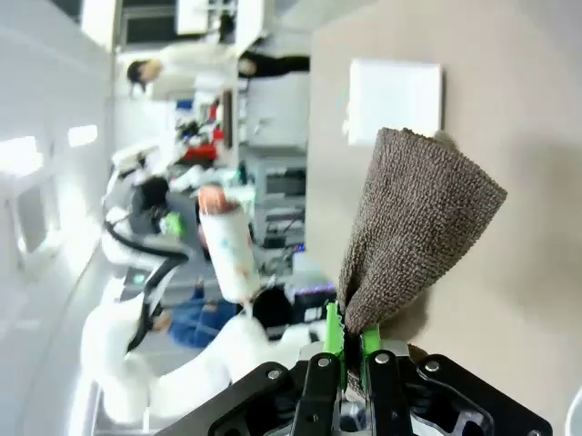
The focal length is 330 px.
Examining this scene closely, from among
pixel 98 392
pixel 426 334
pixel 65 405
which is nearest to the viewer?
pixel 426 334

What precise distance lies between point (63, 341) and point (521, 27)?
11.114 ft

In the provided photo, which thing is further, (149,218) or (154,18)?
(154,18)

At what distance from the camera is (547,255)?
24.2 cm

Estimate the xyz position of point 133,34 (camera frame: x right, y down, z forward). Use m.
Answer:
(-2.512, -3.189, 4.411)

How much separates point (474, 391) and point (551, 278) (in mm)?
257

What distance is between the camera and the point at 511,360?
280 mm

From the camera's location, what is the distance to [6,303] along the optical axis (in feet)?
5.33

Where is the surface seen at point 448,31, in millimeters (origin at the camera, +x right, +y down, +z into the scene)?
(199, -240, 322)

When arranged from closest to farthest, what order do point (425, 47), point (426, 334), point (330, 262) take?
point (425, 47) < point (426, 334) < point (330, 262)

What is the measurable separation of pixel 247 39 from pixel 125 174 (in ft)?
4.26

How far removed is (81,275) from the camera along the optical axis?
10.450 ft

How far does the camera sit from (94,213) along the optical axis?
3855 millimetres

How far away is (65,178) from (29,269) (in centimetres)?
125.9

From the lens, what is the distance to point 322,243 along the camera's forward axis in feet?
2.60

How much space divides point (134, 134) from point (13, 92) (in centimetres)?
329.3

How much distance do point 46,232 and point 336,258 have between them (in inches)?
110.87

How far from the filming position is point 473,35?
0.29m

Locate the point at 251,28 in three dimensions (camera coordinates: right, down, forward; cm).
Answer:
(-16.1, -93.0, 135.5)

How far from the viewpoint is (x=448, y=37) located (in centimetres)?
32.6

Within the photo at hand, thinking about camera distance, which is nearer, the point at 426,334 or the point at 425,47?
the point at 425,47

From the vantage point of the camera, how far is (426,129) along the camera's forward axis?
0.38 metres

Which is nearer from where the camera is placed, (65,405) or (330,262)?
(330,262)
